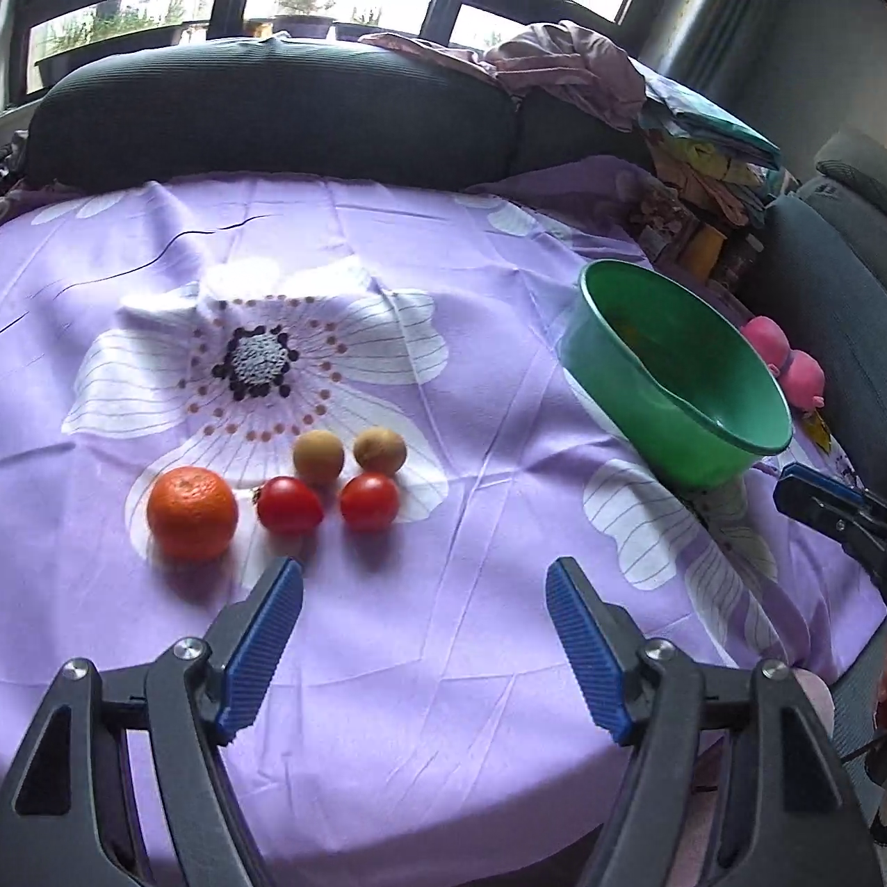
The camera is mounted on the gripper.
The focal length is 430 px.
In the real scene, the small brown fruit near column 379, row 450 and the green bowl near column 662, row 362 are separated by 29.9 centimeters, point to point.
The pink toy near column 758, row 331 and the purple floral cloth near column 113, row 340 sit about 74.7 centimeters from each other.
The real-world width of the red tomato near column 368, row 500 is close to 2.7 centimeters.
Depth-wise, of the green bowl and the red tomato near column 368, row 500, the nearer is the red tomato.
